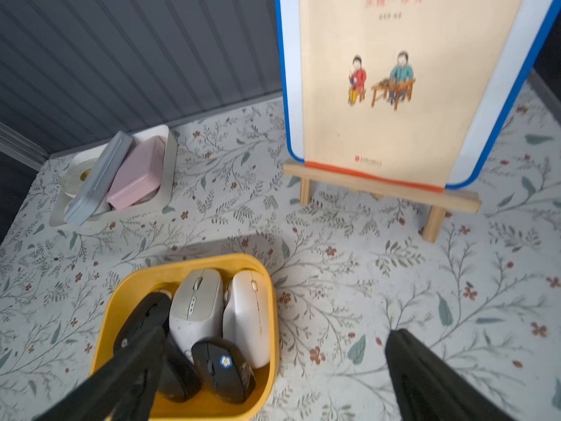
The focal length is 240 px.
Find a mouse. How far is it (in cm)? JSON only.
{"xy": [247, 320], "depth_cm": 29.0}
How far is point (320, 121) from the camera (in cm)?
27.1
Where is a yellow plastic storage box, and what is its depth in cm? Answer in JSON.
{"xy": [204, 407], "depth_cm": 28.6}
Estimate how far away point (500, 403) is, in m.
0.24
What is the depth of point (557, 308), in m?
0.26
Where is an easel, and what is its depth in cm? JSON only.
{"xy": [461, 200], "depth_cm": 24.2}
